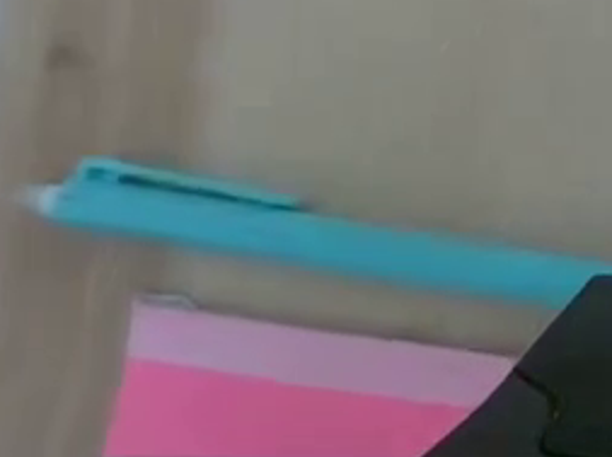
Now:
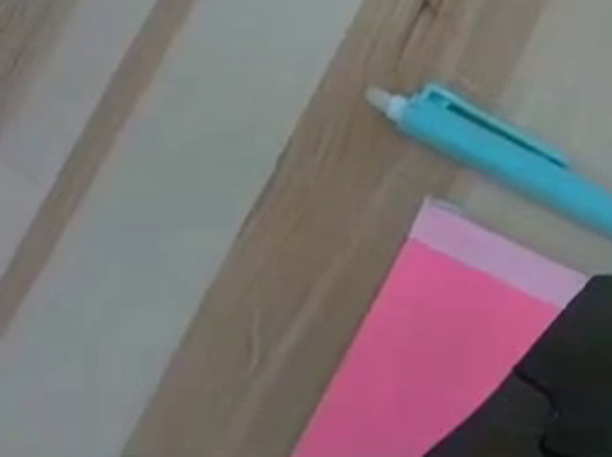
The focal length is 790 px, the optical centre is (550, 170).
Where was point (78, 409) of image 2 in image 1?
out of view
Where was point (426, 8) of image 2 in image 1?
[60, 59]
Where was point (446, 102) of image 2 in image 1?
[114, 175]
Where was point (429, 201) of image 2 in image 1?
[140, 303]
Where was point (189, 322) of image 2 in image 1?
out of view
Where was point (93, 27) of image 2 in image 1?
out of view
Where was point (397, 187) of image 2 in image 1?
[101, 298]
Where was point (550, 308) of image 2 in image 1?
[326, 395]
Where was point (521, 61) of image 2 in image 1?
[199, 90]
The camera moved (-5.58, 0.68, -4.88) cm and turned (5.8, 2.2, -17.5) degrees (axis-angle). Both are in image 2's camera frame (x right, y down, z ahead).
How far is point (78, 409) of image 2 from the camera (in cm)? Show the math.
Match in image 1: out of view, so can't triangulate
Depth ~ 17.9 cm
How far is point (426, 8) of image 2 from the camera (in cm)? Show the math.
Match in image 1: (60, 59)
Lens distortion: too large to triangulate
Depth ~ 18.8 cm
